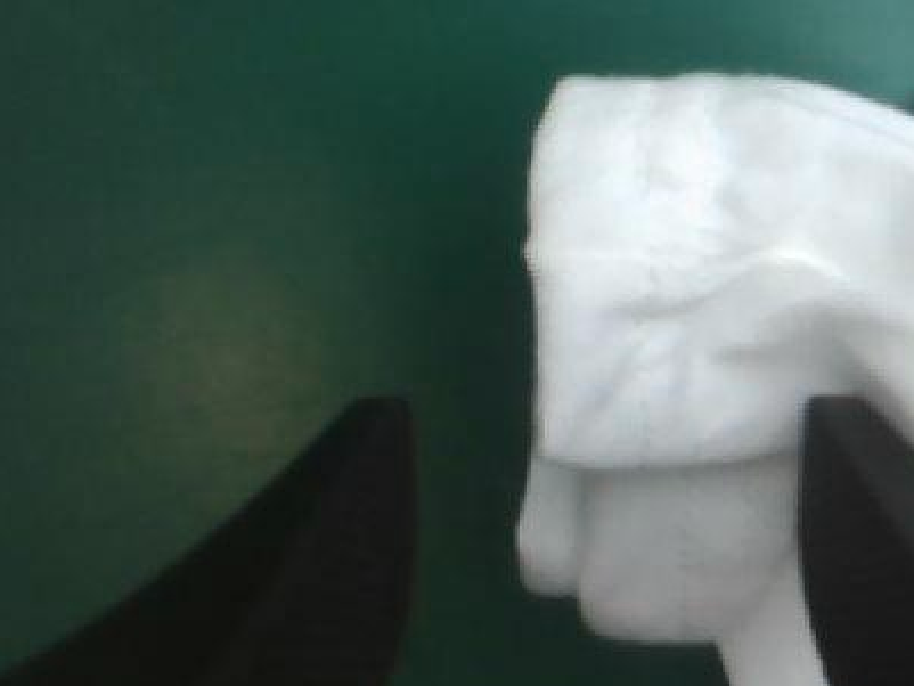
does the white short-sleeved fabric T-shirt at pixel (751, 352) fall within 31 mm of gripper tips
Yes
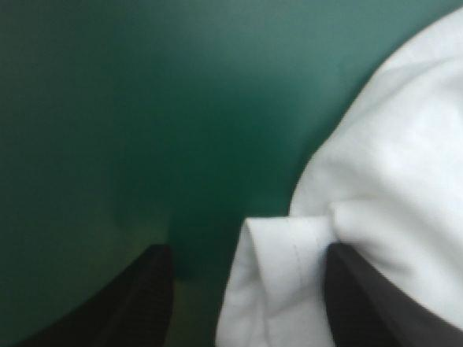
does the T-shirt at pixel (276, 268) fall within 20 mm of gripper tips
Yes
